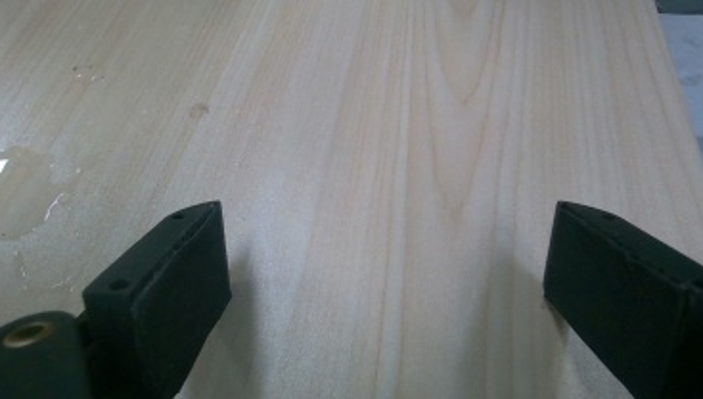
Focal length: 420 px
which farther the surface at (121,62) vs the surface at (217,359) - the surface at (121,62)
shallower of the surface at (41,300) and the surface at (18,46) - the surface at (41,300)
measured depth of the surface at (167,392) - 6.4 centimetres
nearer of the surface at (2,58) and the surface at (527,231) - the surface at (527,231)
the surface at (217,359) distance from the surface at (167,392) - 2.9 centimetres
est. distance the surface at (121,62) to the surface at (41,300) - 8.1 centimetres
